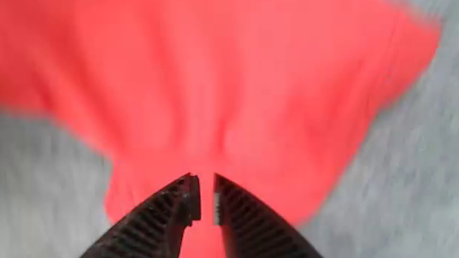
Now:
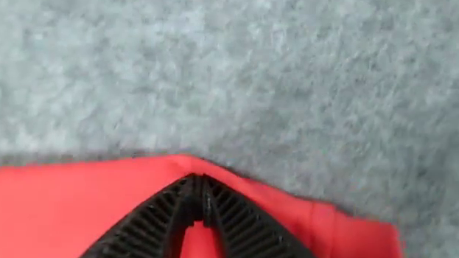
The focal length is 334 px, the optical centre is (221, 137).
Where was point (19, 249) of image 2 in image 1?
out of view
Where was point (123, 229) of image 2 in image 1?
on the gripper
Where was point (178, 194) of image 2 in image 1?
on the gripper
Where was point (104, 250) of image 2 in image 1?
on the gripper
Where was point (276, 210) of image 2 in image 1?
out of view
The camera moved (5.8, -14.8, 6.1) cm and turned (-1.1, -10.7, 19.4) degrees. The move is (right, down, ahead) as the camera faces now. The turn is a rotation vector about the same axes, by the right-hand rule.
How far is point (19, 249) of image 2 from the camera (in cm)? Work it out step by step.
Match in image 1: out of view, so can't triangulate
Depth by eye ≈ 13.5 cm
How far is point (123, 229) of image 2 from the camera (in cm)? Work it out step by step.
Match in image 1: it moves with the camera, so can't triangulate
Depth by eye ≈ 9.9 cm
